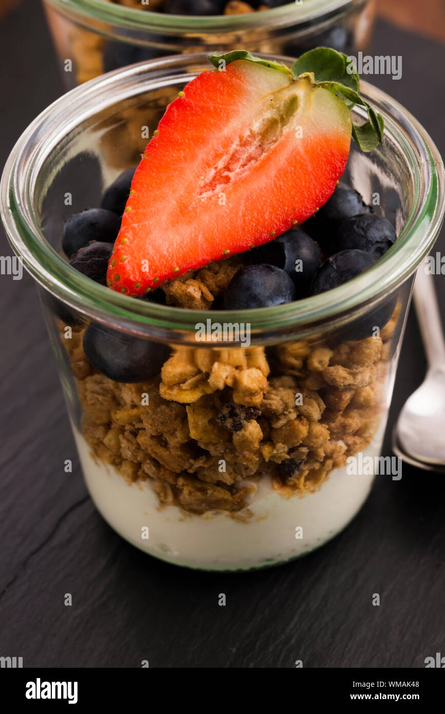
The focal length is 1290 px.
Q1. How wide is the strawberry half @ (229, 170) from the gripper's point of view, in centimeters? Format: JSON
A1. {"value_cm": 3.3}

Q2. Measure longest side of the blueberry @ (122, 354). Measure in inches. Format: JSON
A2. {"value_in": 0.6}

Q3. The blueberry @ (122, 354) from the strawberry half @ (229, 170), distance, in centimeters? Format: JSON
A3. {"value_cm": 4.4}

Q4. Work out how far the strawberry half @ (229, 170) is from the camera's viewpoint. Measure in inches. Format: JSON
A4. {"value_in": 10.0}

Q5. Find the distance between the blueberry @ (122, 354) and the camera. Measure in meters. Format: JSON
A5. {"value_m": 0.239}

